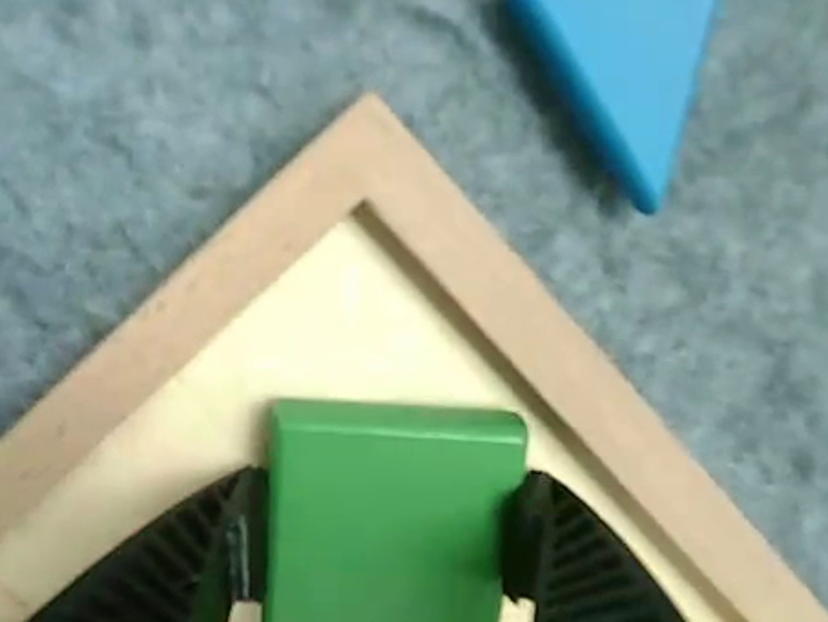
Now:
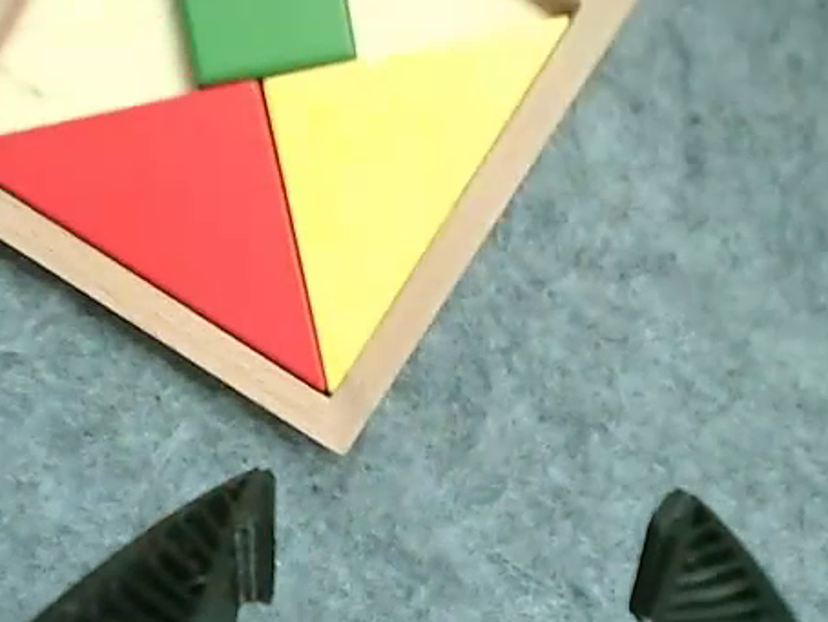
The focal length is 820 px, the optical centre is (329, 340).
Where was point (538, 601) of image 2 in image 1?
out of view
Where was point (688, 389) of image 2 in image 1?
out of view
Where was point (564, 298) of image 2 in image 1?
out of view
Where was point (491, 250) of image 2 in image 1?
out of view
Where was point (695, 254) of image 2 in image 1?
out of view
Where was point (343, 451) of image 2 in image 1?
out of view
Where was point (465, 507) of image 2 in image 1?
out of view
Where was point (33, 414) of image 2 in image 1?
out of view
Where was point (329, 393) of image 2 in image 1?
out of view
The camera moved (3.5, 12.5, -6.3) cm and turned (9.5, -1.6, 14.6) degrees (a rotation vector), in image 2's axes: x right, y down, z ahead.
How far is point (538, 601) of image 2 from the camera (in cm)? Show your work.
Match in image 1: out of view, so can't triangulate
Depth: about 20.4 cm
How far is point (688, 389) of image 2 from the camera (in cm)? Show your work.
Match in image 1: out of view, so can't triangulate
Depth: about 20.1 cm
